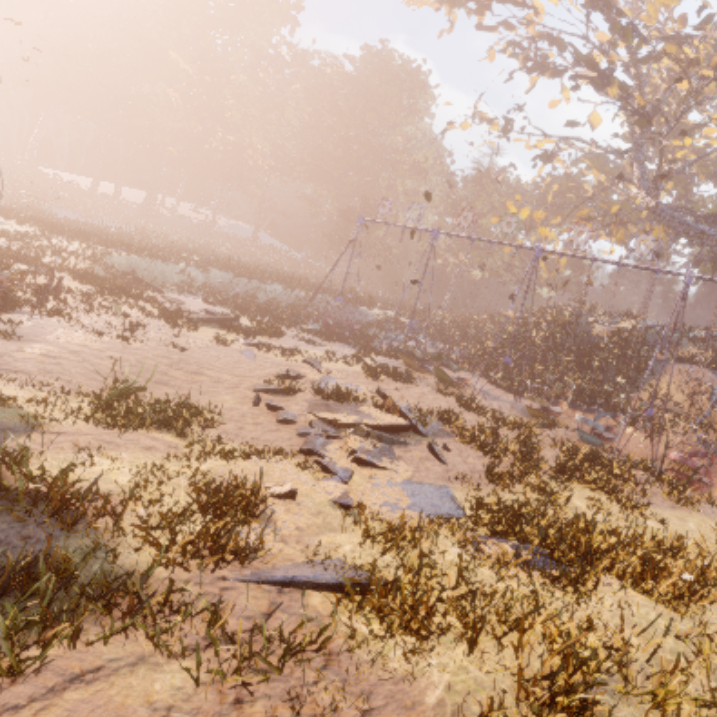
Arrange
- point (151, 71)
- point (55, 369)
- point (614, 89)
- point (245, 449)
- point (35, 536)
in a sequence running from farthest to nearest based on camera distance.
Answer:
point (151, 71) → point (614, 89) → point (55, 369) → point (245, 449) → point (35, 536)

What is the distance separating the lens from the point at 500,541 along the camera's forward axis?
8.69 metres

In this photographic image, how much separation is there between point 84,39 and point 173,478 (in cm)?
6814

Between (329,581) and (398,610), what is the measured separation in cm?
79

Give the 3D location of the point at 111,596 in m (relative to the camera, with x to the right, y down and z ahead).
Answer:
(-1.99, 1.95, 5.34)

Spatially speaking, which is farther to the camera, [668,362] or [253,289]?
[253,289]

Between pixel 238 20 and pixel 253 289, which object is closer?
pixel 253 289

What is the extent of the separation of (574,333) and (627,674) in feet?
76.2

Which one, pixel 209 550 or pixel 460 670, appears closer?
pixel 460 670

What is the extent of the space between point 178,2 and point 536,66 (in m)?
54.1

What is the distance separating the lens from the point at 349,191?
66.8 meters

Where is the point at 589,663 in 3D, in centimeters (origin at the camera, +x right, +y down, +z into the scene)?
(222, 289, 546)

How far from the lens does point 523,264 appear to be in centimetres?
5824

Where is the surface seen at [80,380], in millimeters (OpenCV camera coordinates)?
(-5060, 349, 11840)

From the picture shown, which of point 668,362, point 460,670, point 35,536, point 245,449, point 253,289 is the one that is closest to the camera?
point 460,670

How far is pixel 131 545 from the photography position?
6.55m

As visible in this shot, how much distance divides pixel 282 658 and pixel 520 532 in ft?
17.2

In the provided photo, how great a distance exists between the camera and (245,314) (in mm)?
27386

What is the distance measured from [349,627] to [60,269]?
890 inches

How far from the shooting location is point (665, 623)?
20.1 feet

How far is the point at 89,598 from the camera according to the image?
17.7 ft

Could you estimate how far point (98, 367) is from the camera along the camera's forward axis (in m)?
12.7

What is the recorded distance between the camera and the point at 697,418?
2195 cm
